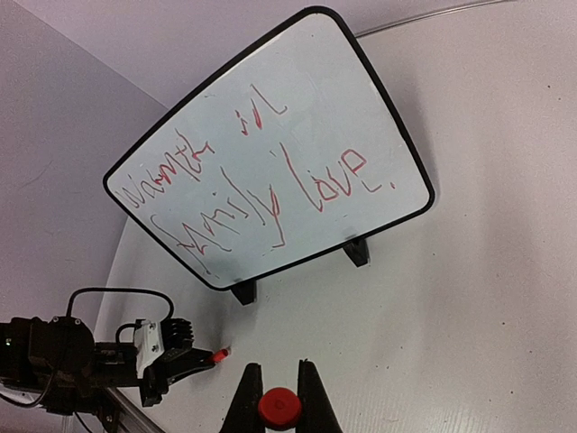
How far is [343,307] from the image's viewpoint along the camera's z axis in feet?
1.015

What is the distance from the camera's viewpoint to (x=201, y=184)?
0.293 m

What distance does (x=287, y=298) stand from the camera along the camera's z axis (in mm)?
357

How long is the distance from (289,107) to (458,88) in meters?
0.241

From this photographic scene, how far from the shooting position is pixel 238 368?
356 mm

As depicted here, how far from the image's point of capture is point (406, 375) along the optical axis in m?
0.241

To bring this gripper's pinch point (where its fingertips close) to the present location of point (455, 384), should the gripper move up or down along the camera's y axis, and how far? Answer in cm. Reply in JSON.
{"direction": "down", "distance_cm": 9.3}

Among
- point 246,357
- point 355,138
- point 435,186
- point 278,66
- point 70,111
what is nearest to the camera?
point 278,66

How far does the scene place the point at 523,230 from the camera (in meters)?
0.224

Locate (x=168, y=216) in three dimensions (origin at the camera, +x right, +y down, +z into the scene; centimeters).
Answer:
(-12.6, -0.1, 32.7)

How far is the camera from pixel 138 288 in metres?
0.585

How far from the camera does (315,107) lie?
0.229 meters

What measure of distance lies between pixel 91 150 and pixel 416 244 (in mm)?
803

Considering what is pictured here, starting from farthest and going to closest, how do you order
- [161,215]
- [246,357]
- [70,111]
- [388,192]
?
[70,111] → [246,357] → [161,215] → [388,192]

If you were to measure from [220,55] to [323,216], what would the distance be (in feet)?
1.813

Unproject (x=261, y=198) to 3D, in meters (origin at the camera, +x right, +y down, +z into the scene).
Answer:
(-0.021, -0.017, 0.294)

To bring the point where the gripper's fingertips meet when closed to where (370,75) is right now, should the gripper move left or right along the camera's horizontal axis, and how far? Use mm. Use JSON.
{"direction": "right", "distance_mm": 63}

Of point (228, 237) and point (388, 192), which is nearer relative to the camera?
point (388, 192)

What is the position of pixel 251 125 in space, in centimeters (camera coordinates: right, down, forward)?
(-2.6, -7.4, 24.7)

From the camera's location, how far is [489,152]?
0.269 meters

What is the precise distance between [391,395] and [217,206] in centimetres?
25.0

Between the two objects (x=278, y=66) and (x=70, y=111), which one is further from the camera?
(x=70, y=111)

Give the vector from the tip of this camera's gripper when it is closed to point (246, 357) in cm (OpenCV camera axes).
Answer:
(-4.7, 12.4, 26.2)

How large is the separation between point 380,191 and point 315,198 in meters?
0.059

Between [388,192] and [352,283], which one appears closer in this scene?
[388,192]

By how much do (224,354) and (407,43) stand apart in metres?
0.520

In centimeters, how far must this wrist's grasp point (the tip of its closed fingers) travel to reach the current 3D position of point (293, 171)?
19.8
